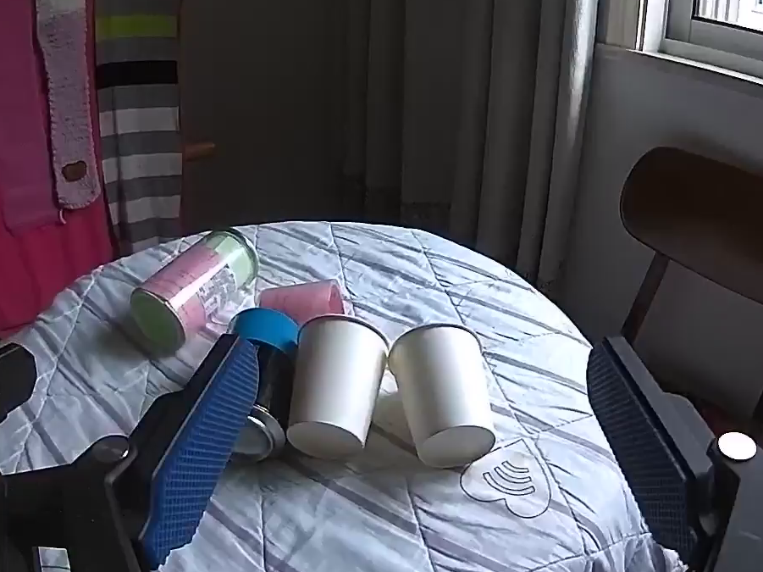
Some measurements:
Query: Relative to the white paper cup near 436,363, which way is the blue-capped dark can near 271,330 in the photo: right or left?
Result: Left
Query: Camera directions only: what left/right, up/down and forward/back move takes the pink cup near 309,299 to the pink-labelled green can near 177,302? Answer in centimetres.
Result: Left by 11.4 cm, then down by 0.5 cm, then back by 1.7 cm
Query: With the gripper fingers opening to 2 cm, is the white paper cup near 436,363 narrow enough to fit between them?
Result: No
